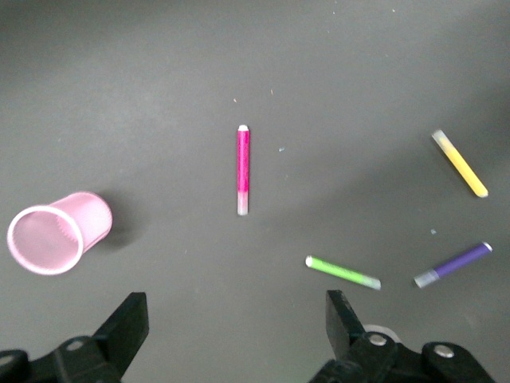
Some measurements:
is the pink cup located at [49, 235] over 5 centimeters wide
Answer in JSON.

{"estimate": true}

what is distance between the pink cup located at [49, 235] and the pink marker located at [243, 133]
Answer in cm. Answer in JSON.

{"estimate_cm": 31.9}

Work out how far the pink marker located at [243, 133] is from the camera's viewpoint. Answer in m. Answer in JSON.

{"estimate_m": 0.450}

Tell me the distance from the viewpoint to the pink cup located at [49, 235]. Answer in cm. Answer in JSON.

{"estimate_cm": 44.5}

